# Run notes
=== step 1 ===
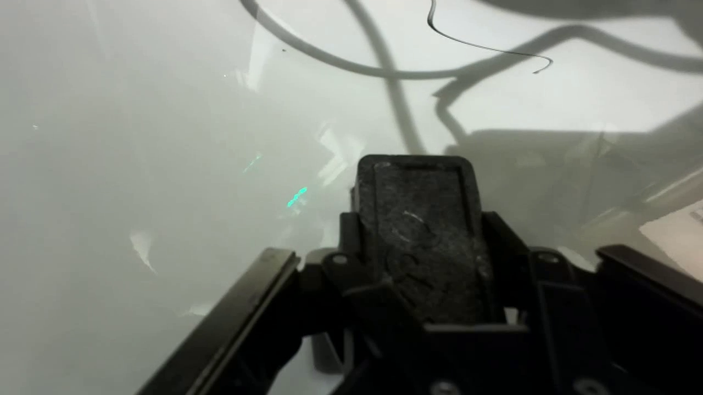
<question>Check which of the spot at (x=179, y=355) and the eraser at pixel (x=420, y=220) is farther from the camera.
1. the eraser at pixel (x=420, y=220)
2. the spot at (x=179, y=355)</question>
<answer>1</answer>
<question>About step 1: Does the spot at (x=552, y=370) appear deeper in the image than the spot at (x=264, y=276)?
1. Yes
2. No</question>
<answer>2</answer>
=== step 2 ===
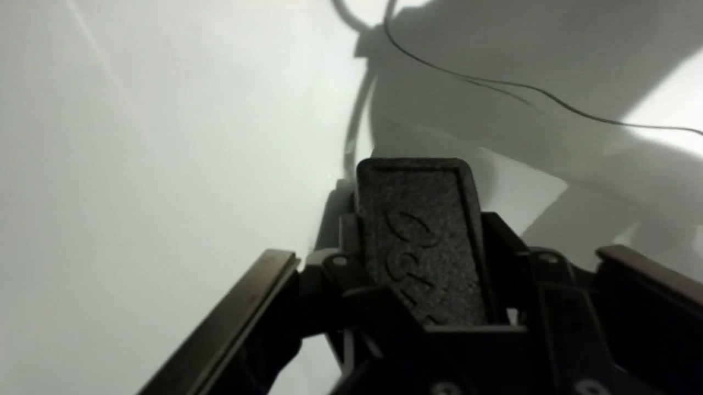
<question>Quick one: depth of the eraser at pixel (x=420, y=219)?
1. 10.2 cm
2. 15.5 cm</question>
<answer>2</answer>
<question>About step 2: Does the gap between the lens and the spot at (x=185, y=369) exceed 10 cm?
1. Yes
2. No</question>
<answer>2</answer>
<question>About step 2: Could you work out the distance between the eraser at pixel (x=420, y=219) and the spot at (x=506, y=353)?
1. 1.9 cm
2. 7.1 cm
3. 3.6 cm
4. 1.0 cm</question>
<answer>2</answer>
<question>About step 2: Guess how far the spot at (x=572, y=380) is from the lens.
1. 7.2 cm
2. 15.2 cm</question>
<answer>1</answer>
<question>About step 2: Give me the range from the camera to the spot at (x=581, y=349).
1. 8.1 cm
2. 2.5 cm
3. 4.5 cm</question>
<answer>1</answer>
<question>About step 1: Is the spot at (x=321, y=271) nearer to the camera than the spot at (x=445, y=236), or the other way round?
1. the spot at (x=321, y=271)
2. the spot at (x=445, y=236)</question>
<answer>1</answer>
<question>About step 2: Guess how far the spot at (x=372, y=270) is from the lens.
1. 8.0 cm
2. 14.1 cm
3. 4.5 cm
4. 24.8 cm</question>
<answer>2</answer>
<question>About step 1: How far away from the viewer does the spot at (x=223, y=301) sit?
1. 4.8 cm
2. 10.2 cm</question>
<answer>2</answer>
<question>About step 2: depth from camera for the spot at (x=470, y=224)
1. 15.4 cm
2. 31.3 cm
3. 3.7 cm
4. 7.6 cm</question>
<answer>1</answer>
